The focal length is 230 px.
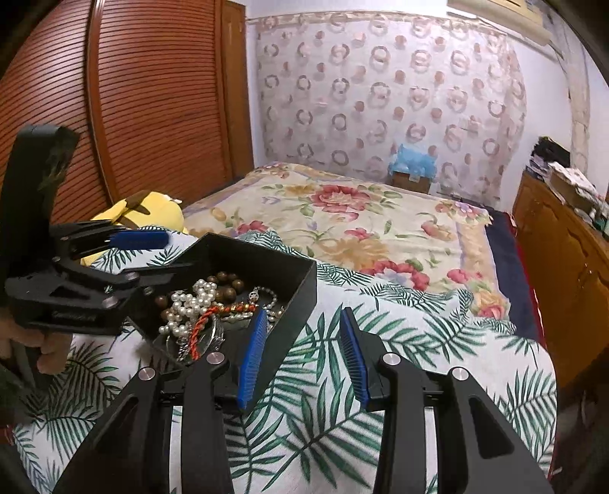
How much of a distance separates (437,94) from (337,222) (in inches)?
56.73

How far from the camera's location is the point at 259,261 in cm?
21.9

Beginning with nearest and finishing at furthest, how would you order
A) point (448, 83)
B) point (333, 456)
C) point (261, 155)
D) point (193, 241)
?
point (333, 456)
point (193, 241)
point (448, 83)
point (261, 155)

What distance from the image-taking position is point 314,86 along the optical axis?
62.50 inches

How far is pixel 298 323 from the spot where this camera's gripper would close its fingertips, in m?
0.064

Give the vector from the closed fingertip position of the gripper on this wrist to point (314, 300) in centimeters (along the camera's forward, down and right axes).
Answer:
(8.5, 0.4, 0.9)

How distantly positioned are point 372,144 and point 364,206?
103.3cm

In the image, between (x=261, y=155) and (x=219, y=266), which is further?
(x=261, y=155)

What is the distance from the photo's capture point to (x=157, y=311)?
186mm

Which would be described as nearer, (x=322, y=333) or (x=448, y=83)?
(x=322, y=333)

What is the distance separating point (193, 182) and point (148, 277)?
3.613 ft

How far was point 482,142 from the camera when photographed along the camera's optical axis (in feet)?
4.075

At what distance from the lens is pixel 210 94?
92.6 centimetres

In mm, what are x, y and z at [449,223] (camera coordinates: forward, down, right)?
(890, -146, 650)

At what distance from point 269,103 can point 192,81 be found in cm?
119.9

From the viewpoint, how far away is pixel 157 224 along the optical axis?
0.595m

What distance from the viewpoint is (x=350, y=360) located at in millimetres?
85

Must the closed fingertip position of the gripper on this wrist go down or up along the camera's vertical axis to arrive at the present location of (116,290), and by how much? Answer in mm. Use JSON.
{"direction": "up", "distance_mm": 19}

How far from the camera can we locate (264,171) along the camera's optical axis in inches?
50.23

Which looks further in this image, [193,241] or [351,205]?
[351,205]

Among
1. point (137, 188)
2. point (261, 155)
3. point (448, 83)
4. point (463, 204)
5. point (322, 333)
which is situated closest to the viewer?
point (322, 333)

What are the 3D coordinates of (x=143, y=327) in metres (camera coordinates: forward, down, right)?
(0.175, 0.066, -0.148)

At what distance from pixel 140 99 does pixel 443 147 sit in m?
1.958

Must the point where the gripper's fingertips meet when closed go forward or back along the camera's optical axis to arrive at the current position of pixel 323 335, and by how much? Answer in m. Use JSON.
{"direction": "forward", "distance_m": 0.072}

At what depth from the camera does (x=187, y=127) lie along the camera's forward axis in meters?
0.890

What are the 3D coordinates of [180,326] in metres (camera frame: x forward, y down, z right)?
(0.181, 0.062, -0.108)

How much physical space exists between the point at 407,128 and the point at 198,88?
1506 mm
